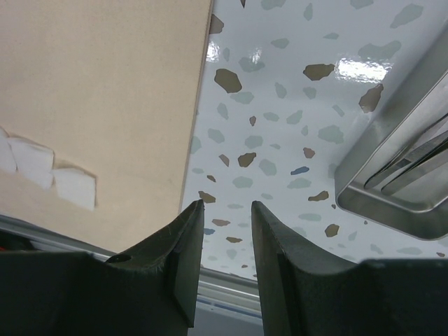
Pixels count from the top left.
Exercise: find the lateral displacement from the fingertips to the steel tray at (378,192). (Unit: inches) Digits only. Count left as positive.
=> -4.9
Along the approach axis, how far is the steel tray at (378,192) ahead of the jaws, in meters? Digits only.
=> 0.049
